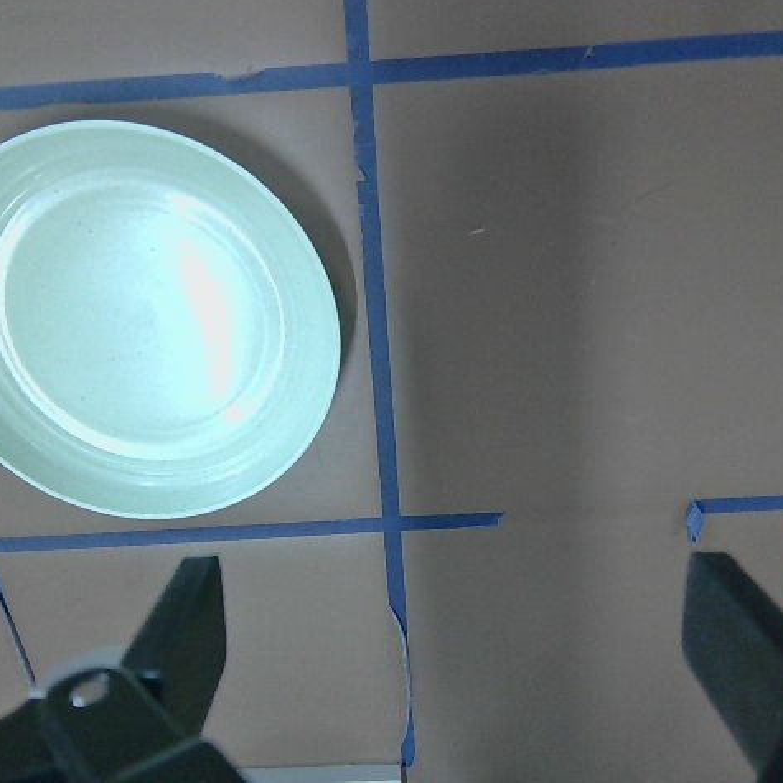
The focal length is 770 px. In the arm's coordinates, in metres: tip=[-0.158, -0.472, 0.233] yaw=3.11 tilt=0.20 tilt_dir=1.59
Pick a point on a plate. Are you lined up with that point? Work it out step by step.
Plate: pixel (126, 305)
Spot straight below the gripper: (424, 277)
Error right in the image ≈ -0.146 m
Error up in the image ≈ -0.010 m
Image right, in the arm's axes = (cos(yaw), sin(yaw)) = (cos(3.11), sin(3.11)) = (-1.000, 0.032)
Image up, in the arm's axes = (-sin(yaw), cos(yaw)) = (-0.032, -1.000)
Move = error right × image right + error up × image up = -0.146 × (-1.000, 0.032) + (-0.010) × (-0.032, -1.000) = (0.146, 0.005) m
New position = tip + move = (-0.158, -0.472) + (0.146, 0.005) = (-0.012, -0.467) m
Distance to move = √(0.146² + 0.005²) = 0.146 m
Lined up (within 0.02 m)? 0.146 ≥ 0.02, so no
